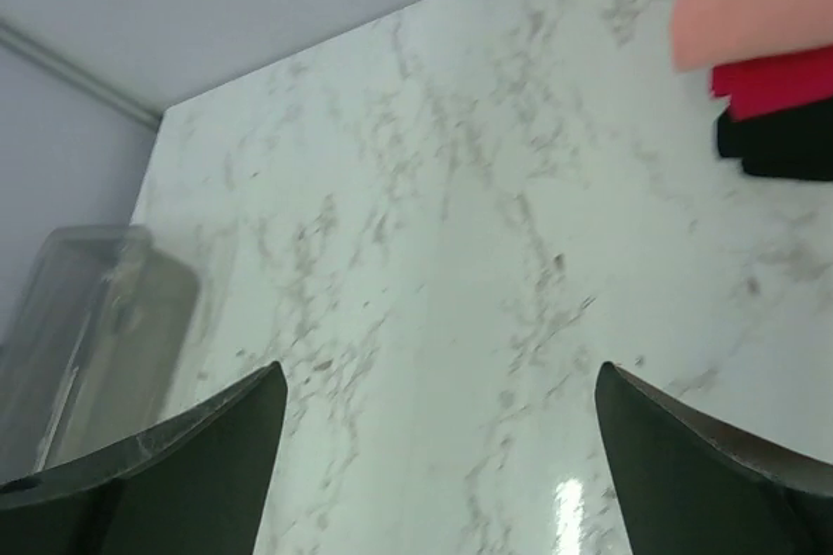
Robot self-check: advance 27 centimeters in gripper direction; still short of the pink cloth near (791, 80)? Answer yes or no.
no
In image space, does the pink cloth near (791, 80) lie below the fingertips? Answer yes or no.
no
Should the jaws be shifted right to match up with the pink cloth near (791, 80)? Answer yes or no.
yes
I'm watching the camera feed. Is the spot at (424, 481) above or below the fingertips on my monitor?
below
